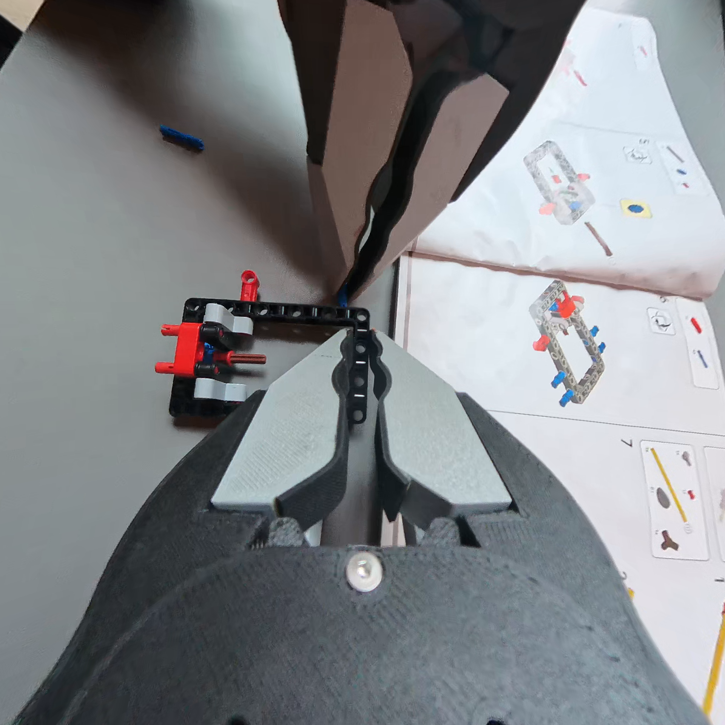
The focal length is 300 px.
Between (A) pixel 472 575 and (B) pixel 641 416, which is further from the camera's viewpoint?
(B) pixel 641 416

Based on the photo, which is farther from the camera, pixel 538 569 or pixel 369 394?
pixel 369 394

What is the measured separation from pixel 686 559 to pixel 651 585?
2.4cm

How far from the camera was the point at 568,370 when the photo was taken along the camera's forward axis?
16.6 centimetres

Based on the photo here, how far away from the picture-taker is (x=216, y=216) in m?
0.169

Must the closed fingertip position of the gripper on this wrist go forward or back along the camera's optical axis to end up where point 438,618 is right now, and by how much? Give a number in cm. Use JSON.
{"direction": "back", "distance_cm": 10.8}

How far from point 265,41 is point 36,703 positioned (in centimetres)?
31.0

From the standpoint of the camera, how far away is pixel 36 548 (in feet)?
0.404

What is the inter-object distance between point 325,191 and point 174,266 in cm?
9.7

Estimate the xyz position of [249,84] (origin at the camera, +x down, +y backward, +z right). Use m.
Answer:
(-0.178, -0.195, -0.072)

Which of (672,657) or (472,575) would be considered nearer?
(472,575)

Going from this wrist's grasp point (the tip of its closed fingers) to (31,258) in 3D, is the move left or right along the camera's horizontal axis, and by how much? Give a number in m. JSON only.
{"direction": "left", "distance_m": 0.165}

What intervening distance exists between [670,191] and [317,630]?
291 millimetres

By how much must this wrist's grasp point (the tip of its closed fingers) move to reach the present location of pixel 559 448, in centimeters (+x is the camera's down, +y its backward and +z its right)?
(5.8, -0.2, 10.1)

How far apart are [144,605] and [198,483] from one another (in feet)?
0.073

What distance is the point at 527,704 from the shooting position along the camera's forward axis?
38 mm

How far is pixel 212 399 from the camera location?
0.128 metres

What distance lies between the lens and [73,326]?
0.146 m

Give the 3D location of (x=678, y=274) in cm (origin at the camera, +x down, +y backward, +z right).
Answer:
(-5.2, -17.9, 18.6)

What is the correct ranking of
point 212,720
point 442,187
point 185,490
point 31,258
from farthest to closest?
point 31,258, point 442,187, point 185,490, point 212,720

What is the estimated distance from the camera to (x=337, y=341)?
0.398ft

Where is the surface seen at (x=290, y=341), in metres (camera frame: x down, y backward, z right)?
(-0.011, -0.157, -0.037)

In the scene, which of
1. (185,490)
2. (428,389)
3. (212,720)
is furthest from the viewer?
(428,389)

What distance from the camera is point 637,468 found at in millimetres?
157

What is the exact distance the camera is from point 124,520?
0.423ft

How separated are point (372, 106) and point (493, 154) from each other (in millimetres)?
55

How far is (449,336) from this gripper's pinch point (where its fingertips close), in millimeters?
48
